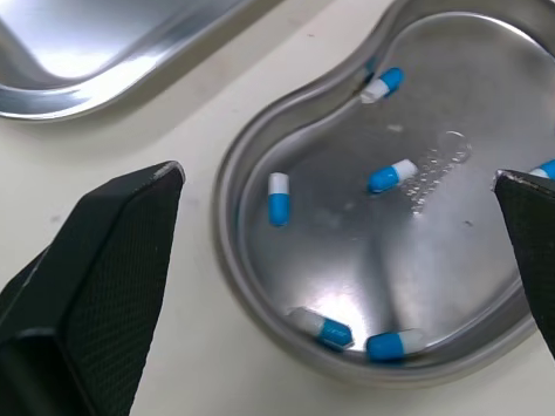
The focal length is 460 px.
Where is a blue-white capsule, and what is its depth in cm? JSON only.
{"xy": [388, 82], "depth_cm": 19.5}
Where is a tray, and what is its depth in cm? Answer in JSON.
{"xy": [497, 58], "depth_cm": 21.1}
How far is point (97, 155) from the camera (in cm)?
18.6
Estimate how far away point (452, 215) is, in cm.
18.6
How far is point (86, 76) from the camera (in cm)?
19.6
